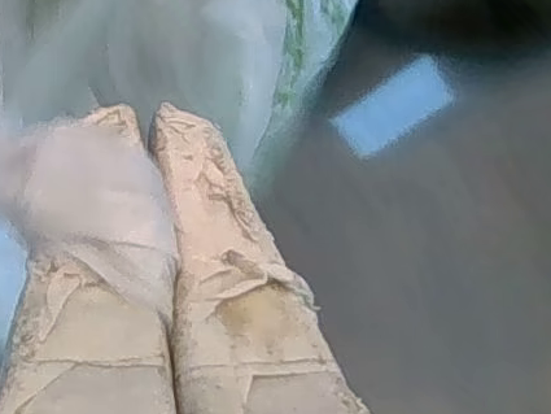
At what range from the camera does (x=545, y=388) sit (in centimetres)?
86.9

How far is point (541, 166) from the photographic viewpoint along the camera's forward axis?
886mm

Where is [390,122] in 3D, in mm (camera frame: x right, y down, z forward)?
(106, -83, 871)

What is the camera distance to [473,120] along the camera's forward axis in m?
0.88

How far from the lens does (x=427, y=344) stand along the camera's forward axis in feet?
2.81

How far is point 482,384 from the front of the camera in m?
0.86

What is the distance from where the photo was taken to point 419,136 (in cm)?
87.2

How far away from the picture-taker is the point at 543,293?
876mm

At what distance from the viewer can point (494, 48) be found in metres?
0.59

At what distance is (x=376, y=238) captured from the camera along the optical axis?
2.816 ft
